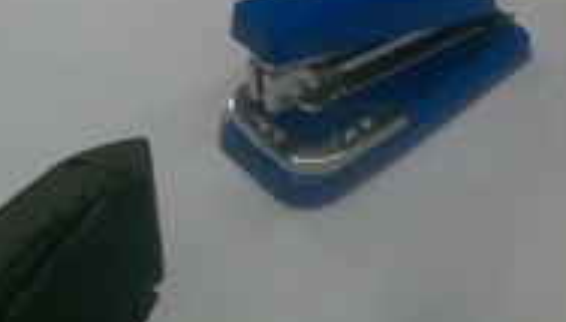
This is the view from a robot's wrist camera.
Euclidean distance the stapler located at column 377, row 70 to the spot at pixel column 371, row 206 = 5 centimeters.
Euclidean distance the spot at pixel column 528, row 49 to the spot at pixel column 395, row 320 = 14 centimeters.
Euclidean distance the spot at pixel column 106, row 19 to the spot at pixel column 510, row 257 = 21 centimeters.
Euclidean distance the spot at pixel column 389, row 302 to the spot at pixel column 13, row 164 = 14 centimeters.
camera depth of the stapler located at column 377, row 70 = 23 centimeters.
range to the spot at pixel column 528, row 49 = 27 centimeters.
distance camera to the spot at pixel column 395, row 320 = 19 centimeters.
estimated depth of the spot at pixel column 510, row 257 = 20 centimeters.
